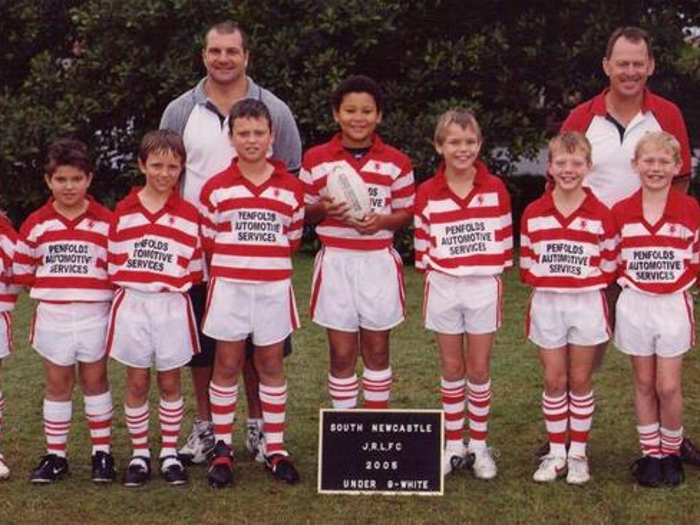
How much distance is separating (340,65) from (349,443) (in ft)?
21.6

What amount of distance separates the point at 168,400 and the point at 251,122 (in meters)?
1.38

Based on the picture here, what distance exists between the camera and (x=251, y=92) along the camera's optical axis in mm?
5662

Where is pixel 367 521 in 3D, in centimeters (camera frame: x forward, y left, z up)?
(498, -8, -111)

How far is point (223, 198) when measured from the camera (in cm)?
526

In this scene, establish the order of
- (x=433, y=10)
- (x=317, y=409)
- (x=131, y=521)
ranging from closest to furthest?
(x=131, y=521) < (x=317, y=409) < (x=433, y=10)

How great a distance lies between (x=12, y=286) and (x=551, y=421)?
261 centimetres

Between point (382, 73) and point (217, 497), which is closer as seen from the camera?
point (217, 497)

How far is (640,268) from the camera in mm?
5230

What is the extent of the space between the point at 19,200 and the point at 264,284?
303 inches

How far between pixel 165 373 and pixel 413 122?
6.27m

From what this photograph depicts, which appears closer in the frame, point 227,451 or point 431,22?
point 227,451

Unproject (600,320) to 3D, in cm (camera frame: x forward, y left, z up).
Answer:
(528, -114, -27)

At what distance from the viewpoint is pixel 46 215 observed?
5.37 m

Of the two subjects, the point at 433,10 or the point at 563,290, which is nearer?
the point at 563,290

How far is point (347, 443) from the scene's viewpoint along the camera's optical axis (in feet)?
17.4

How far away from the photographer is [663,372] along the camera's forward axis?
5.29 metres

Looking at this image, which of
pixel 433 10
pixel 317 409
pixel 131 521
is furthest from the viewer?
pixel 433 10

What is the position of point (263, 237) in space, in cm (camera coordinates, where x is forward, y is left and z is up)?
(525, 39, 11)

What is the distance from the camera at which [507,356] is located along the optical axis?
26.5ft

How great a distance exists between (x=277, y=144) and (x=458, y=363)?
54.9 inches

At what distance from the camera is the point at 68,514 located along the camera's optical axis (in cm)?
505

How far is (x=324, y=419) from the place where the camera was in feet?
17.5
